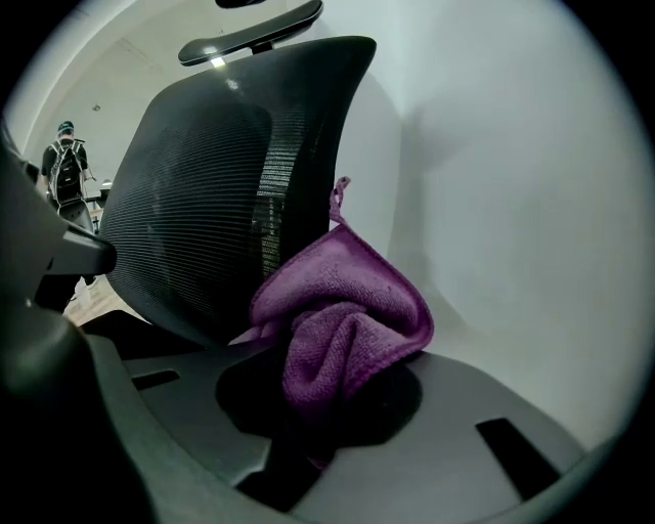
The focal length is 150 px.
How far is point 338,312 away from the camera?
7.6 cm

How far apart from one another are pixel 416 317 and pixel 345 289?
0.043 m

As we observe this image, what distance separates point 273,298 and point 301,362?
43mm

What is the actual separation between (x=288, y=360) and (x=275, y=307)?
0.111ft

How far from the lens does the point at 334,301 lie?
0.084 meters

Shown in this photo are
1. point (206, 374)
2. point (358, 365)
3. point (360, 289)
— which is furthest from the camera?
point (360, 289)

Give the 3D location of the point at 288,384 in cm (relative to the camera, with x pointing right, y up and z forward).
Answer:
(-1.8, -6.3, 6.2)

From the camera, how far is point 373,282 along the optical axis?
0.082m

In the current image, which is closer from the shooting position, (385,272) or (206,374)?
(206,374)

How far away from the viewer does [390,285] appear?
81mm

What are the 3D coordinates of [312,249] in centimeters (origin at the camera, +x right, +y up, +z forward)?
(-0.8, 0.5, 9.9)

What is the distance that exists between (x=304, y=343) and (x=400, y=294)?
0.188 feet

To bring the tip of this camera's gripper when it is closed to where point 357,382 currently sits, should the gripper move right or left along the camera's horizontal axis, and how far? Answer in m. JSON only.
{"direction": "right", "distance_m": 0.021}

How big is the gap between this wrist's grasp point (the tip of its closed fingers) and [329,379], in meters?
0.048

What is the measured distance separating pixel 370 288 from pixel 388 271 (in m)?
0.016

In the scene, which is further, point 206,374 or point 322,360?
point 322,360

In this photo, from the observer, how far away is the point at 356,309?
78 mm

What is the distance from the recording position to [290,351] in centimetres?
6.8

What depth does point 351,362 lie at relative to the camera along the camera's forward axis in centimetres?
6.1

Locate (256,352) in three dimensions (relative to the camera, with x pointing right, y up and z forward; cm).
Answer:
(-3.0, -4.3, 5.8)

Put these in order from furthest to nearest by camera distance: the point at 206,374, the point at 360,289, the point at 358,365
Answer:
the point at 360,289
the point at 358,365
the point at 206,374

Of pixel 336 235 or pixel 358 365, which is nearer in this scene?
pixel 358 365

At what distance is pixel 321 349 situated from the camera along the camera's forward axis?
6.8 cm

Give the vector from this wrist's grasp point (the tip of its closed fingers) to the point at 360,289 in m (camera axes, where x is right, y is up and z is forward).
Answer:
(0.026, 0.035, -0.026)

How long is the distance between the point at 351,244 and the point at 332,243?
0.49 inches

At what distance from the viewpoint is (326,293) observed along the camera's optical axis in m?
0.084
